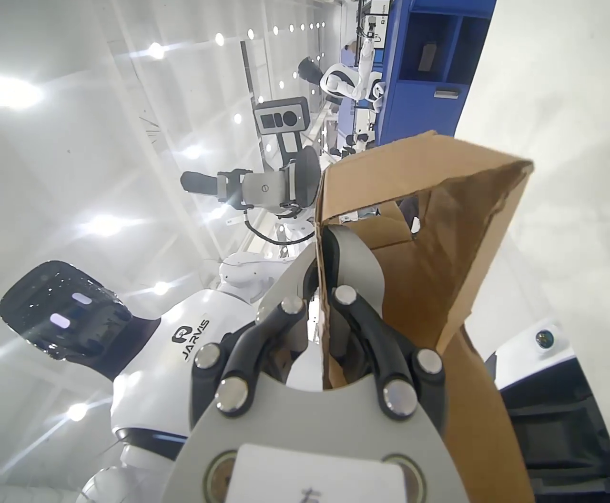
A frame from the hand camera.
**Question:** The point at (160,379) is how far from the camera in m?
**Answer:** 0.341 m.

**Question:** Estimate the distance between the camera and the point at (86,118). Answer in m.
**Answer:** 2.354 m.

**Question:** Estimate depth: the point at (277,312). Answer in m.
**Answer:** 0.086 m.

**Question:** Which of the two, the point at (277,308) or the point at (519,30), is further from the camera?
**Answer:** The point at (519,30).

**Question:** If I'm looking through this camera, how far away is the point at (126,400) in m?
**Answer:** 0.340 m.

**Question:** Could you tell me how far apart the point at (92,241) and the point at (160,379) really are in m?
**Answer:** 3.307 m.

